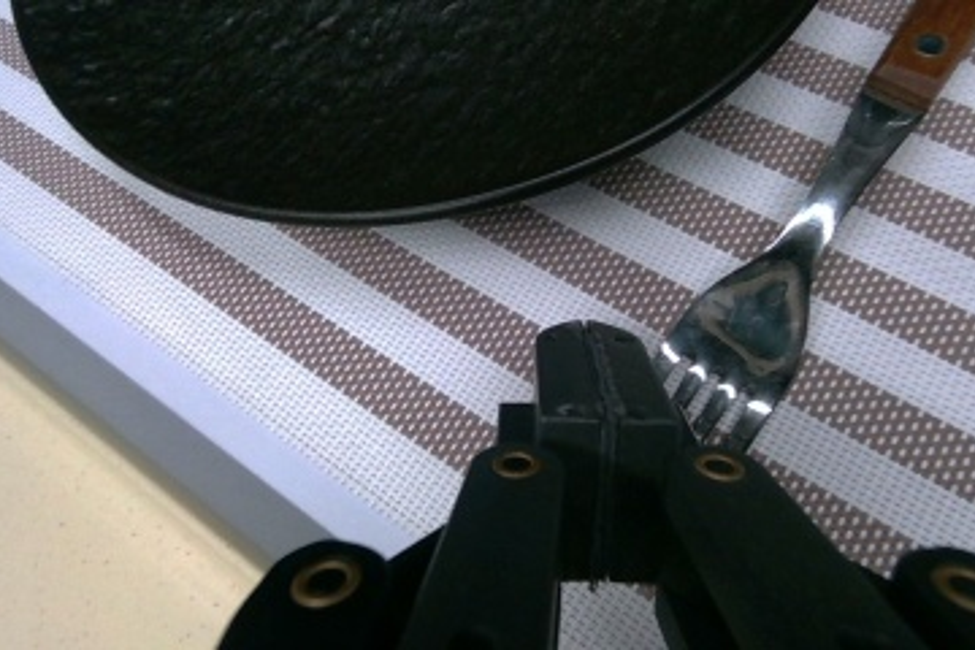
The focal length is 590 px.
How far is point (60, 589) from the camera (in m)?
0.12
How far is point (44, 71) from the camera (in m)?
0.13
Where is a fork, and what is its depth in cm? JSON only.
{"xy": [727, 358], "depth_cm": 11.8}
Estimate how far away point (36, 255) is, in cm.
14.8
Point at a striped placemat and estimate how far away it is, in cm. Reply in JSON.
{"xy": [356, 331], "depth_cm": 13.1}
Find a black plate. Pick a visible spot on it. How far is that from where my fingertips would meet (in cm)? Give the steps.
Where the fingertips would meet: pixel (571, 359), depth ≈ 11.2 cm
Black plate: pixel (337, 112), depth ≈ 13.3 cm
Forward = object depth - fingertip depth = 13.3 - 11.2 = 2.1 cm
Right of the fingertips ≈ -5.1 cm
Down from the fingertips ≈ -5.4 cm
Total distance = √(forward² + right² + down²) = √(2.1² + (-5.1)² + (-5.4)²) = 7.7 cm
